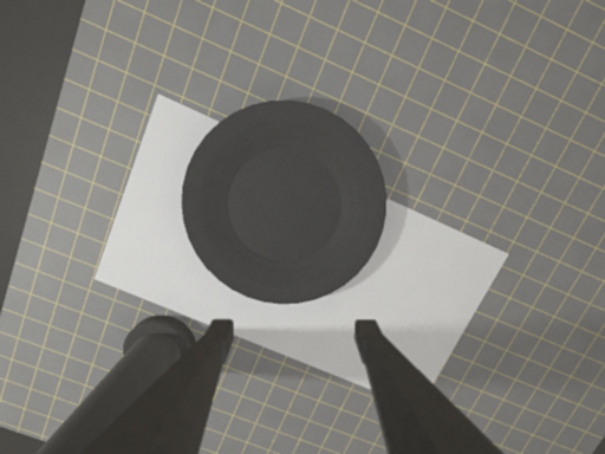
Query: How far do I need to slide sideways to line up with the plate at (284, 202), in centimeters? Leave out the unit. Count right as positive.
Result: -1.4
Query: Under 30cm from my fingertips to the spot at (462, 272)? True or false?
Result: False.
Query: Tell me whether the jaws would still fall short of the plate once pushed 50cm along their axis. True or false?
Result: False.
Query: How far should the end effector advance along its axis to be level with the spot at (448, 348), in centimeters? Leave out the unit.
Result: 29.7
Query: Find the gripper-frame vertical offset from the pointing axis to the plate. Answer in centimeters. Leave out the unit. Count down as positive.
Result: -1.1
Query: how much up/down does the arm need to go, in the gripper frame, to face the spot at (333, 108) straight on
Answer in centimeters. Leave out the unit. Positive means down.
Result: -12.2
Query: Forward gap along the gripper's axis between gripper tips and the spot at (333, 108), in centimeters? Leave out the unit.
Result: 29.8
